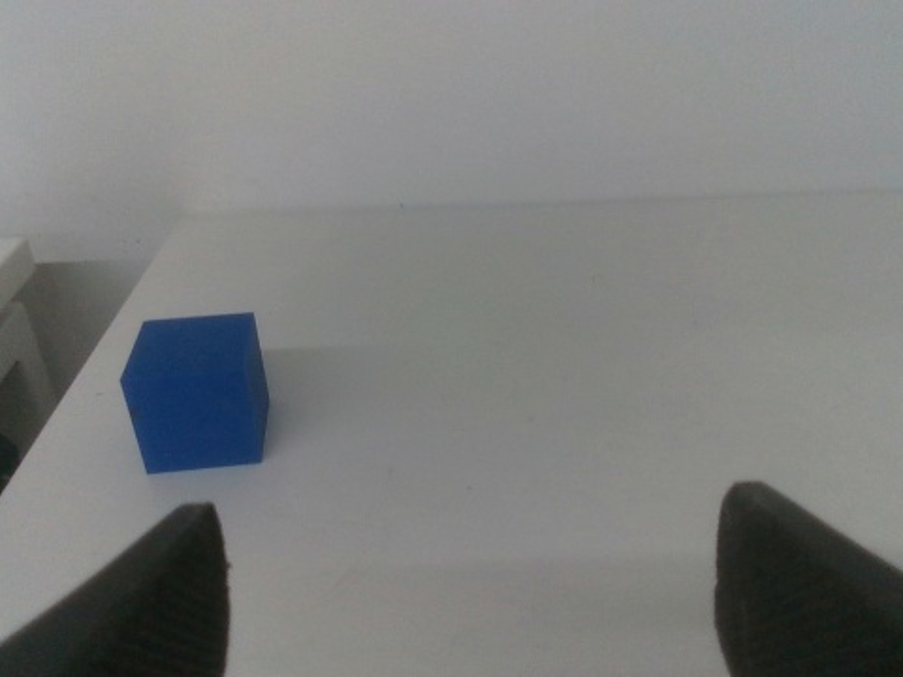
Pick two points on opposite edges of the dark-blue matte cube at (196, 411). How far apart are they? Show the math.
Actual size ≈ 6.9 cm
Endpoints: (188, 318), (202, 466)
Size in pixels = √((202 − 188)² + (466 − 318)²) = 149 px
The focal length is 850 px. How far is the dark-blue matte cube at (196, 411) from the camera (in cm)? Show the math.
Distance from the camera = focal length × actual size / size in pixels = 850 × 6.9 / 149 = 39.4 cm
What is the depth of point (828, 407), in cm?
40.4
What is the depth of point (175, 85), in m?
0.589
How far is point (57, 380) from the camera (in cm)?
71.3
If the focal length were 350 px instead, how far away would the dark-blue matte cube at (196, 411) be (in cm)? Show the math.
Distance from the camera = focal length × actual size / size in pixels = 350 × 6.9 / 149 = 16.2 cm
